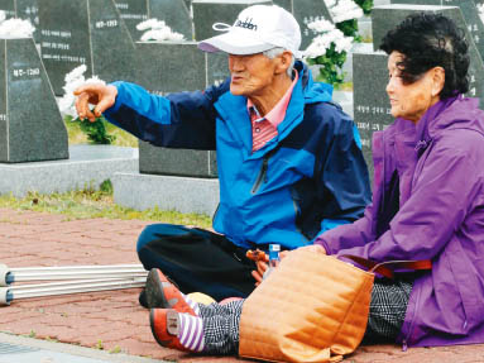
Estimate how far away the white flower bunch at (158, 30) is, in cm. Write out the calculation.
Edge pixels: (138, 38), (186, 38)
Real size: about 30.4 cm
Size in the image = 186 - 138 = 48 px
Focal length: about 1920 px
Distance from the camera = focal length * real size / size in the image = 1920 * 30.4 / 48 = 1216.0 cm
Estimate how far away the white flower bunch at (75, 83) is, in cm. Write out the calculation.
Edge pixels: (87, 69), (60, 112)
Real size: about 31.7 cm
Size in the image = sqrt((87 - 60)^2 + (112 - 69)^2) = 51 px
Distance from the camera = focal length * real size / size in the image = 1920 * 31.7 / 51 = 1193.4 cm
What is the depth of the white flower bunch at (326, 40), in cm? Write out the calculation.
Edge pixels: (305, 49), (350, 49)
Real size: about 31.1 cm
Size in the image = 350 - 305 = 45 px
Distance from the camera = focal length * real size / size in the image = 1920 * 31.1 / 45 = 1326.9 cm
